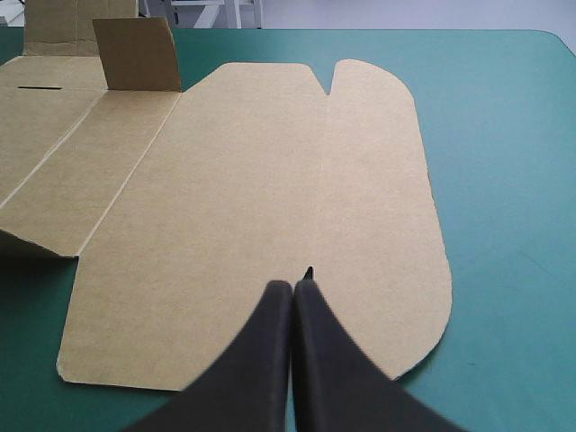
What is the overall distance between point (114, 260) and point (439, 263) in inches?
9.36

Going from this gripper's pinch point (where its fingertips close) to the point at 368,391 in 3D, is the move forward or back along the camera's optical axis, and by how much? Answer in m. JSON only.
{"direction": "back", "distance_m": 0.052}

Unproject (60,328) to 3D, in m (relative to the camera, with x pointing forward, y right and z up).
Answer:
(0.288, -0.145, -0.085)

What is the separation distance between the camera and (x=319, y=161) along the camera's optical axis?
0.43 m

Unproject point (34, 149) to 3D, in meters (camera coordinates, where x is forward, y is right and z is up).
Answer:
(0.442, -0.249, 0.045)

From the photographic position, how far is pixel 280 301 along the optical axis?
104 mm

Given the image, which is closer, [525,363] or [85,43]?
[525,363]

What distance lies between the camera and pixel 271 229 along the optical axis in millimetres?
357

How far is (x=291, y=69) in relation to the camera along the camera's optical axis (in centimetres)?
58.3

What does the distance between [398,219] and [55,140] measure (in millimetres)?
345

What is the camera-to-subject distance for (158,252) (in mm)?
335

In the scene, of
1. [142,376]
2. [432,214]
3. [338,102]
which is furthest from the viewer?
[338,102]

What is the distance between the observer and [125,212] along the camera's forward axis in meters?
0.37

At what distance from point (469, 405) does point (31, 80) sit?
58.5 cm

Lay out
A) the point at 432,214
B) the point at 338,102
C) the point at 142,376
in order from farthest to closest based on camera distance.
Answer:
the point at 338,102, the point at 432,214, the point at 142,376

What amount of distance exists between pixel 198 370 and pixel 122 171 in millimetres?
219

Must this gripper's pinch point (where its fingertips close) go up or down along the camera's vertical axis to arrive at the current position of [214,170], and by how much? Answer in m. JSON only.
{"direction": "up", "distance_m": 0.056}

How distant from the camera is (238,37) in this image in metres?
0.67

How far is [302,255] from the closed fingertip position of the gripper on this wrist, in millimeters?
208

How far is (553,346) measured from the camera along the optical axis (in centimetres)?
27.4

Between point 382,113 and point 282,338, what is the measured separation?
0.44 m

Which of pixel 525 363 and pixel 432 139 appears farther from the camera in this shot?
pixel 432 139

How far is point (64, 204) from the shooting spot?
0.38 metres

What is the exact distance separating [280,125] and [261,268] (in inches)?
8.23

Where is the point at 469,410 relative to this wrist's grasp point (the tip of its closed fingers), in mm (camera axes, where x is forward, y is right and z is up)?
(124, 99, -86)

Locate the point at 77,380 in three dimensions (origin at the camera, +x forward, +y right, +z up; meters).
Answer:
(0.259, -0.121, -0.107)
